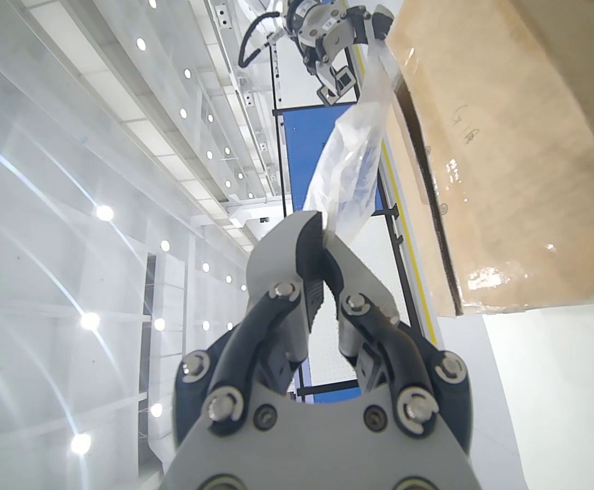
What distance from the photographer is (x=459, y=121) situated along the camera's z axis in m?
0.19

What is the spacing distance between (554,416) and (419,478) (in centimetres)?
46.7

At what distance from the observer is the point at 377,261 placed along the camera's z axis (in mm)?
2414

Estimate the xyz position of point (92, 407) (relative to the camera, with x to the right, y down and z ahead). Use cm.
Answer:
(-320.4, 253.7, 424.0)

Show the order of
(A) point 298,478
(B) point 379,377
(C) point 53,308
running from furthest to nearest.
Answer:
1. (C) point 53,308
2. (B) point 379,377
3. (A) point 298,478

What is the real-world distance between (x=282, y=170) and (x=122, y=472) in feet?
18.52

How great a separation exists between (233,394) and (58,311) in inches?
211.52

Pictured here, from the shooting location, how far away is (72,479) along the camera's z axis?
376.8cm

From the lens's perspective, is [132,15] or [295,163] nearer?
[295,163]

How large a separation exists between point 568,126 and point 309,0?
38.4 cm

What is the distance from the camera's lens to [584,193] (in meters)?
0.11

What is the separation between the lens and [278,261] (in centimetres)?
10.9

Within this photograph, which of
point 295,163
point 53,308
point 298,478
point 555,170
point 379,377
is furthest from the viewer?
point 53,308

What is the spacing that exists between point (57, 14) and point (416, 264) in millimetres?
6214

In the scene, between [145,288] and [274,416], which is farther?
[145,288]

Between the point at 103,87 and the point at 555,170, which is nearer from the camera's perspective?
the point at 555,170

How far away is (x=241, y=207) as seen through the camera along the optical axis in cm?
758.0

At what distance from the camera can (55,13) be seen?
3.75 m

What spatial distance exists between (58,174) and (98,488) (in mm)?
4885

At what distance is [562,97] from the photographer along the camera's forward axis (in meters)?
0.11

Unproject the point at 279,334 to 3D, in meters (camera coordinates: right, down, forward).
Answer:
(-0.005, 0.029, 0.087)

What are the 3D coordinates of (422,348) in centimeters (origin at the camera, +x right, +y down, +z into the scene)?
(3.7, 3.1, 7.5)

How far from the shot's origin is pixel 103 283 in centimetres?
468.1
